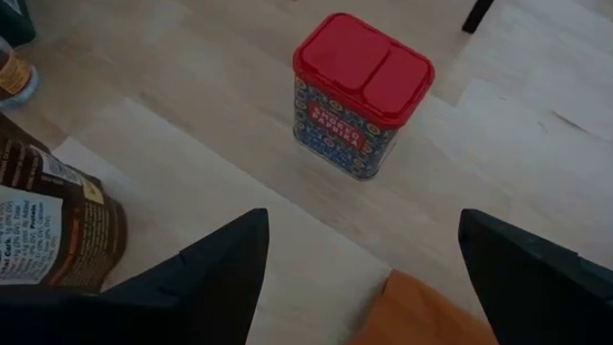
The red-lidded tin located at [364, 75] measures six centimetres across.
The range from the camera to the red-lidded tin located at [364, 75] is eighteen centimetres.
